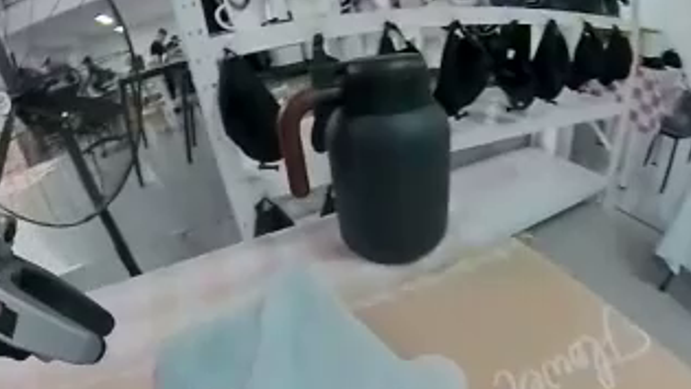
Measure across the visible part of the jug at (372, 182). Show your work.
Physical size ≈ 21.5 cm
Edges: (353, 62), (386, 262)
Size in pixels = √((386 - 353)² + (262 - 62)²) = 203 px
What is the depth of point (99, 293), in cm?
42.0
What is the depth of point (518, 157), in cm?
186.0
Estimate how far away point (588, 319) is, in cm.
25.8
